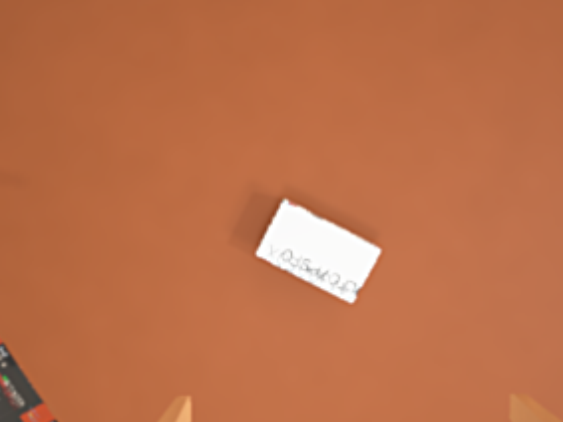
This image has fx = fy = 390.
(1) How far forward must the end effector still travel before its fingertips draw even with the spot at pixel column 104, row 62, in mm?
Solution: 251
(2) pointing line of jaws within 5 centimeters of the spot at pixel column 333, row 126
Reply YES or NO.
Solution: NO
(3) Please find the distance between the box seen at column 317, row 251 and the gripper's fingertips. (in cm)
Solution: 22.7
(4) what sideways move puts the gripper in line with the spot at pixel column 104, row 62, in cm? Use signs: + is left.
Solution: 19.3
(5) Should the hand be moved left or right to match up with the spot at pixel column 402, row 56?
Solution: right
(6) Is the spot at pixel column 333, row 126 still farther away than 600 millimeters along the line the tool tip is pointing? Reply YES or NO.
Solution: NO
